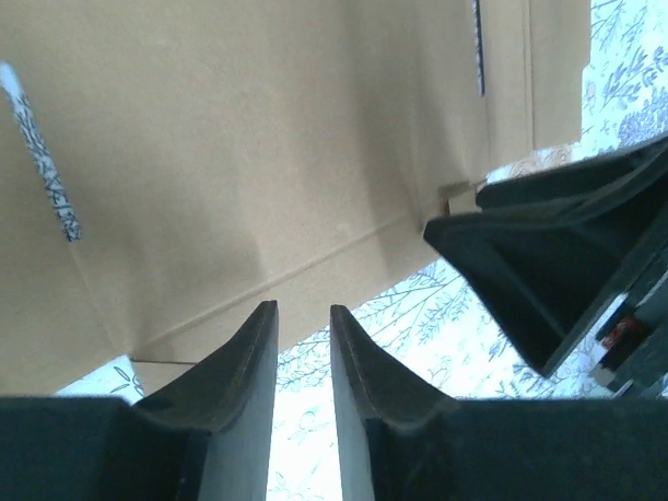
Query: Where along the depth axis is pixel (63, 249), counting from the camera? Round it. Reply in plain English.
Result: In this image, the depth of pixel (63, 249) is roughly 13 cm.
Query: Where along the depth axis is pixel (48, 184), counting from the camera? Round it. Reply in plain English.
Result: In this image, the depth of pixel (48, 184) is roughly 13 cm.
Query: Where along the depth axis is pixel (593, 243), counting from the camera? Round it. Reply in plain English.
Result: In this image, the depth of pixel (593, 243) is roughly 15 cm.
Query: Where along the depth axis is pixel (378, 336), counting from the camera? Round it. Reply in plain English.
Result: In this image, the depth of pixel (378, 336) is roughly 23 cm.
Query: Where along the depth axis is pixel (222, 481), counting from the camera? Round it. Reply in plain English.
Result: In this image, the depth of pixel (222, 481) is roughly 6 cm.
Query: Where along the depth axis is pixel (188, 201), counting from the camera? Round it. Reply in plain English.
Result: In this image, the depth of pixel (188, 201) is roughly 15 cm.
